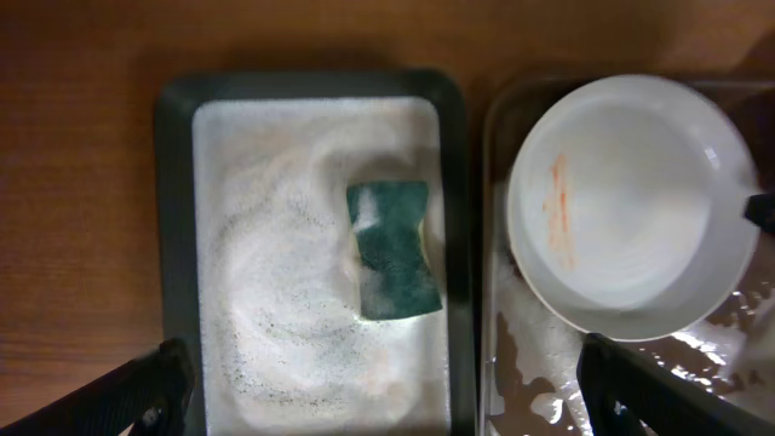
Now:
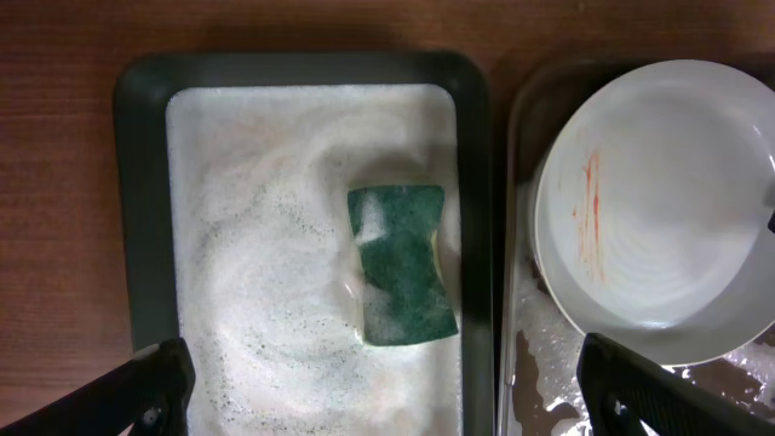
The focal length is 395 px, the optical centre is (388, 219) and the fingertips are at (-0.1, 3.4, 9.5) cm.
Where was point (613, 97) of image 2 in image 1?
[572, 108]
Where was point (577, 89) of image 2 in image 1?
[542, 100]
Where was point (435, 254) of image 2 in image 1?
[422, 241]
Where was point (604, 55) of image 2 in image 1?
[564, 72]
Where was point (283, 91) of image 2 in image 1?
[292, 104]
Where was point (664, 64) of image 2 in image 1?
[614, 79]
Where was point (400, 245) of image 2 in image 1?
[391, 232]
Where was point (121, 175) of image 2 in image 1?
[157, 172]
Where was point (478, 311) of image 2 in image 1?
[461, 292]
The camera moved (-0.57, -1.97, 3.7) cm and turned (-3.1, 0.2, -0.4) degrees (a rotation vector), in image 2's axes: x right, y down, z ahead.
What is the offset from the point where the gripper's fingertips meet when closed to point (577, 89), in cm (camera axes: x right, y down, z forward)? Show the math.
Same point in image 1: (542, 100)
Lens distortion: small
Corrected for the turn = (542, 100) rotated by (3.1, -0.2, 0.4) degrees = (544, 78)
Shift in x = 544 - 577 = -33 px
Pixels from centre = 544 - 388 = 156 px
Depth = (focal length · move right - pixels from centre · move ahead) / shift = (395 · (-0.57) - 156 · 3.7) / (-33) = (-225.15 - 577.2) / (-33) = -802.35 / (-33) = 24.3 cm
Right of the camera = (x - centre x) · depth / focal length = (577 - 388) · 24.3 / 395 = 11.6 cm
Down from the camera = (y - centre y) · depth / focal length = (89 - 219) · 24.3 / 395 = -8.0 cm
From the fingertips = (right, down, depth) - fingertips = (11.6, -8.0, 24.3) - (-0.1, 3.4, 9.5) = (11.7, -11.4, 14.8) cm
Between the fingers? no
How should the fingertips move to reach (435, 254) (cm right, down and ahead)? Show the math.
Same point in image 1: (422, 241)
Lens distortion: small
Corrected for the turn = (422, 241) rotated by (3.1, -0.2, 0.4) degrees = (420, 220)
Shift in y = 220 - 254 = -34 px
Pixels from centre = 220 - 219 = 1 px
Depth = (focal length · move down - pixels from centre · move ahead) / shift = (395 · (-1.97) - 1 · 3.7) / (-34) = (-778.15 - 3.7) / (-34) = -781.85 / (-34) = 23.0 cm
Right of the camera = (x - centre x) · depth / focal length = (435 - 388) · 23.0 / 395 = 2.7 cm
Down from the camera = (y - centre y) · depth / focal length = (254 - 219) · 23.0 / 395 = 2.0 cm
From the fingertips = (right, down, depth) - fingertips = (2.7, 2.0, 23.0) - (-0.1, 3.4, 9.5) = (2.8, -1.4, 13.5) cm
Between the fingers? no
